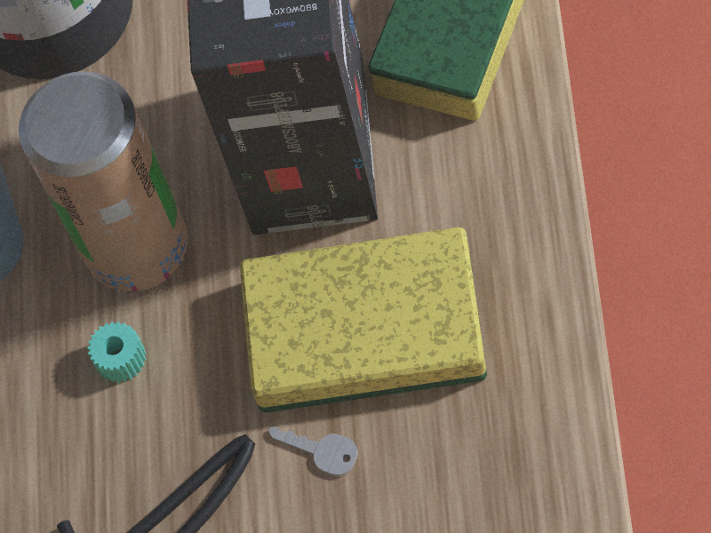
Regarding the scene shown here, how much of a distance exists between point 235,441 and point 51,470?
0.296ft

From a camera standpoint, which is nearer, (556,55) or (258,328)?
(258,328)

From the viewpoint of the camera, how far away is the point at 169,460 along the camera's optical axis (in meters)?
1.082

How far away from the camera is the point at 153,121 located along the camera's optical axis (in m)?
1.161

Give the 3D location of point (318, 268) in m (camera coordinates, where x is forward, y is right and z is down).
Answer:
(1.087, -0.018, 0.001)

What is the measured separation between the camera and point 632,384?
1837mm

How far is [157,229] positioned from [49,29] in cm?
13.2

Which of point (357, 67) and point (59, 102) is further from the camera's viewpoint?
point (357, 67)

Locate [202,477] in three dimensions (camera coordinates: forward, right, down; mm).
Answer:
(1070, -72, 99)

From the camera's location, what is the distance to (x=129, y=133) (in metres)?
1.008

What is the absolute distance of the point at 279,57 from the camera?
3.198ft

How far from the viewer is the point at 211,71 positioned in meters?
0.979

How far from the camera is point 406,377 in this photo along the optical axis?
1064 mm

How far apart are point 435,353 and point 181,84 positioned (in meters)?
0.213

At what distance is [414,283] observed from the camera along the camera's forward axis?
3.535 ft

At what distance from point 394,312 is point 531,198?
0.098 metres

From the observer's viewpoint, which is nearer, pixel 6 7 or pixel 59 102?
pixel 59 102
